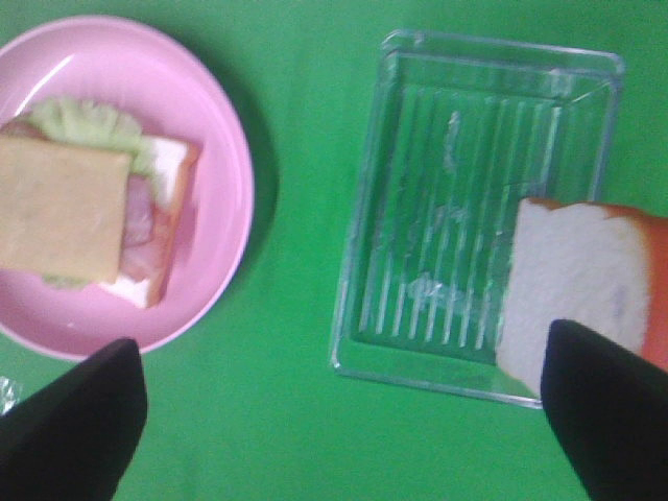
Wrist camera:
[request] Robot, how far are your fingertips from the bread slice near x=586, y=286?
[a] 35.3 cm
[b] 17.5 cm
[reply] [b] 17.5 cm
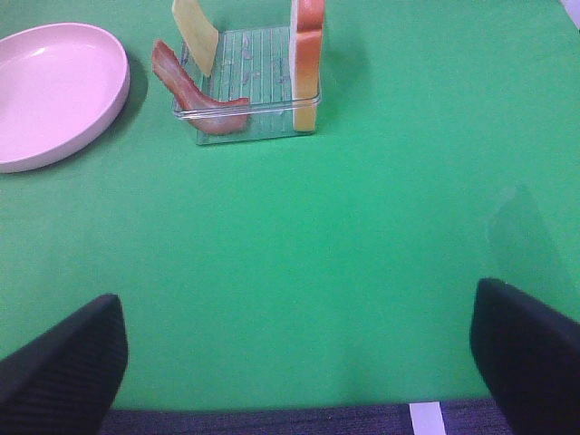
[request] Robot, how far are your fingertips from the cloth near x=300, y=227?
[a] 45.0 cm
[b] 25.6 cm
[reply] [b] 25.6 cm
